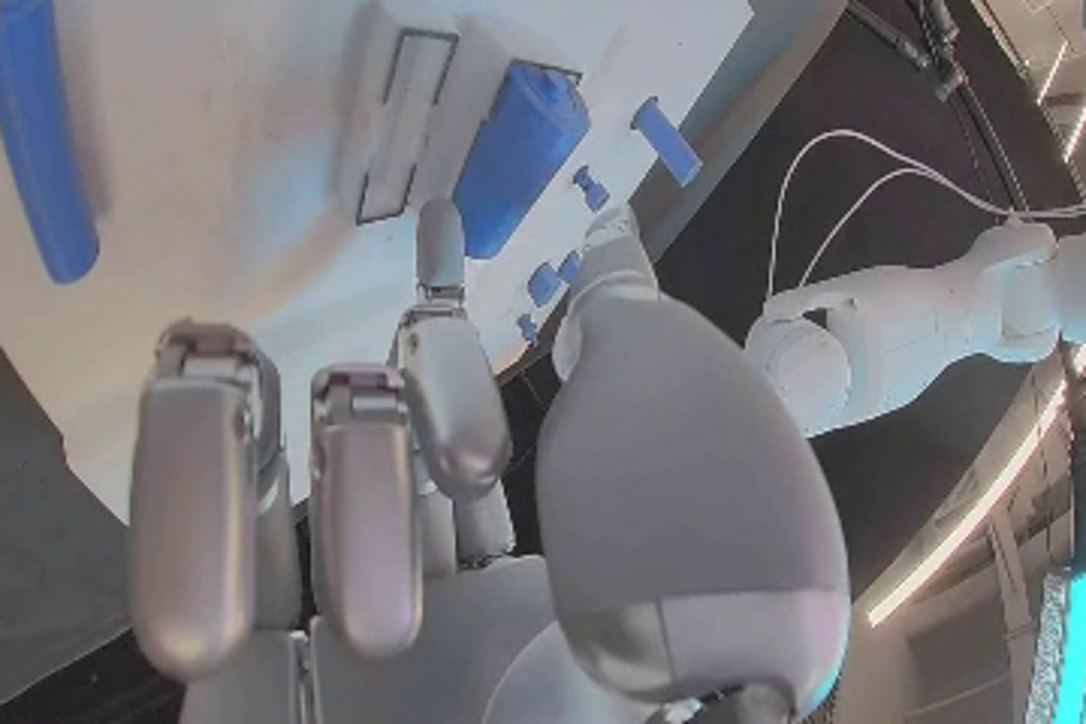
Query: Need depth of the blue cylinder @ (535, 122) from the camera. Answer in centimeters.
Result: 11.7
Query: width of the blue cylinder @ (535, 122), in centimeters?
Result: 2.7
